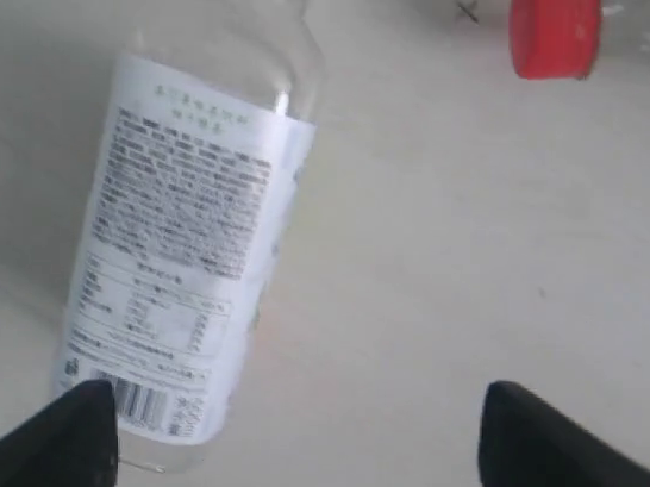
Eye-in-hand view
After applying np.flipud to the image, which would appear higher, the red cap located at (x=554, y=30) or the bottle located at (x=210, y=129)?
the bottle
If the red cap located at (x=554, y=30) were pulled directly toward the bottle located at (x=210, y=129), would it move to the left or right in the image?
left
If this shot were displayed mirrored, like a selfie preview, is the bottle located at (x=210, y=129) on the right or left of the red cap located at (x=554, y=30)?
right
